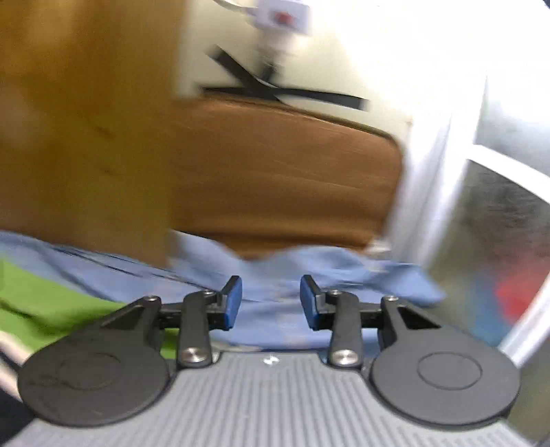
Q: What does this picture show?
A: Two black gripper fingers are in front of a blurry scene with rumpled blue fabric, a large brown rounded panel that looks like a headboard or seat back, and a bright area on the right.
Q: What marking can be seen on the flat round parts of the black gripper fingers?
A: A circular outline
Q: Checking: how far is the spot at pixel column 394, row 70 from my camera right now? Round it.
A: ~0.30 meters
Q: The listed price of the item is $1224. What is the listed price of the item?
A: The listed price is $1224.
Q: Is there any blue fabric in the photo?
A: Yes, there is.
